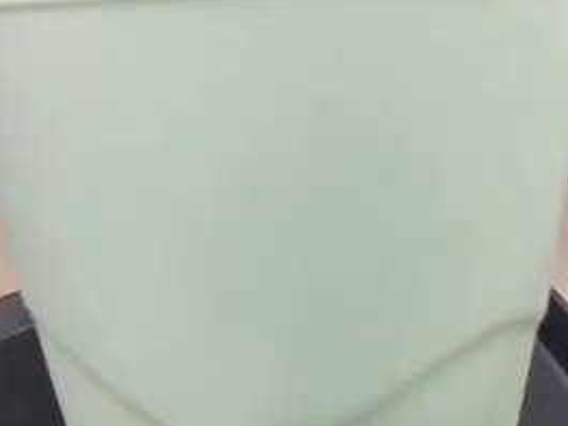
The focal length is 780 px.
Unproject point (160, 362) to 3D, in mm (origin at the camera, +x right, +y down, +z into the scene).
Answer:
(-14, 16, 84)

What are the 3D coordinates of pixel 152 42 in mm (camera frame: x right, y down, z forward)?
(-12, -15, 68)

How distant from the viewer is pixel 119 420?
3.65 inches

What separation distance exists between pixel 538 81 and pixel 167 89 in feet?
0.129

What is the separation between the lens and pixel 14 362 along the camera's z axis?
0.305m

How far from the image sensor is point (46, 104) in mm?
75

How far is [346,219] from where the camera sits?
75mm

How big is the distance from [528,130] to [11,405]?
24.6 cm

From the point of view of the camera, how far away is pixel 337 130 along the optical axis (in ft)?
0.234

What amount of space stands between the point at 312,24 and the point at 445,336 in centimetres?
3.9

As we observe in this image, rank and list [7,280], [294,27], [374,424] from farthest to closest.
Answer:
[7,280]
[374,424]
[294,27]

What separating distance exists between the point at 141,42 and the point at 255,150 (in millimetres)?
14

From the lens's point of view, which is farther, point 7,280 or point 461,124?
point 7,280

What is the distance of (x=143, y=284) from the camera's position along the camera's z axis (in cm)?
8.0

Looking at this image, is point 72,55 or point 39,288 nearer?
point 72,55

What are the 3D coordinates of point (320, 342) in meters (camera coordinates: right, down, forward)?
(0.004, 0.014, 0.081)

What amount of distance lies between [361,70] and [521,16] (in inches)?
0.77

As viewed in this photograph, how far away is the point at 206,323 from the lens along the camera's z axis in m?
0.080

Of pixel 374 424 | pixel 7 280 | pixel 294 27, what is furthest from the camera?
pixel 7 280

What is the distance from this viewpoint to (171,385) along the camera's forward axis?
0.085 meters

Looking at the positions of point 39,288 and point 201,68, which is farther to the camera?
point 39,288

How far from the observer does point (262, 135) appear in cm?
7.1
